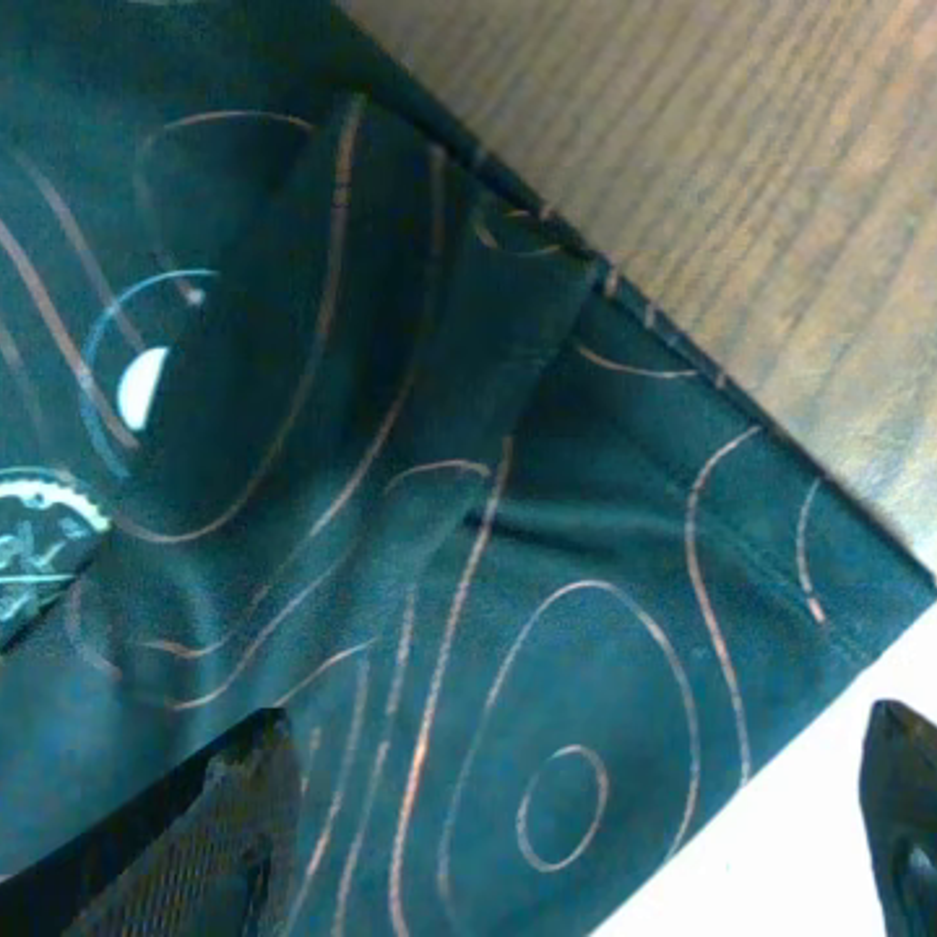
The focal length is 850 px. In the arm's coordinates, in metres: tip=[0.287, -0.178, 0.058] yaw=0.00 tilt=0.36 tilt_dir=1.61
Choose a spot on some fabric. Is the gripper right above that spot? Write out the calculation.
Fabric: pixel (235, 430)
Spot straight below the gripper: (578, 619)
Offset right in the picture ≈ -0.065 m
Offset up in the picture ≈ 0.036 m
Picture right, in the arm's axes = (cos(yaw), sin(yaw)) = (cos(0.00), sin(0.00)) = (1.000, 0.000)
Picture up, in the arm's axes = (-sin(yaw), cos(yaw)) = (0.000, 1.000)
Move = offset right * picture right + offset up * picture up = -0.065 * (1.000, 0.000) + 0.036 * (0.000, 1.000) = (-0.065, 0.036) m
New position = tip + move = (0.287, -0.178) + (-0.065, 0.036) = (0.222, -0.142) m
Length of the move = sqrt((-0.065)^2 + 0.036^2) = 0.074 m
Lined up (within 0.02 m)? 0.074 >= 0.02, so no
